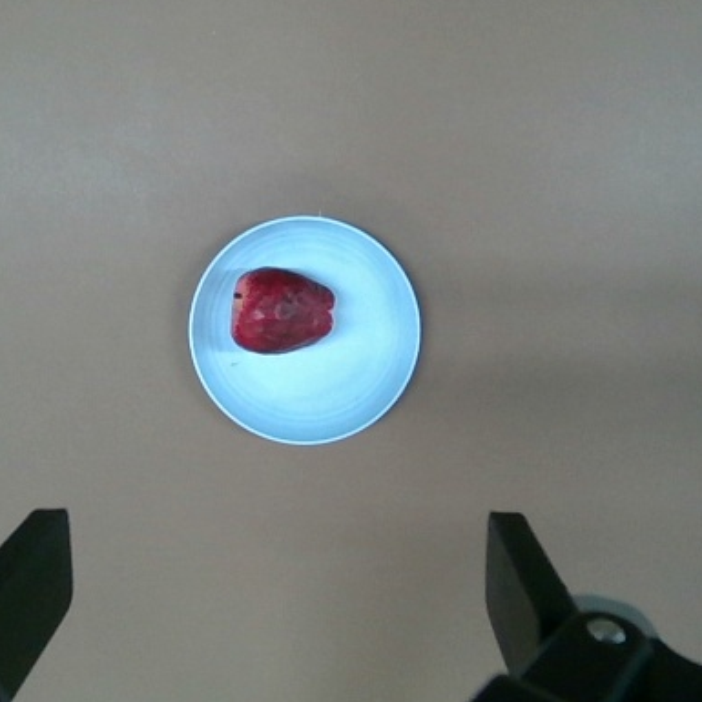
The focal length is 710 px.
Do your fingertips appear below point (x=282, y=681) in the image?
no
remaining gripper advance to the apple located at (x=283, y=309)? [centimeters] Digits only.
40.4
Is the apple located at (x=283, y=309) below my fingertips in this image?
no
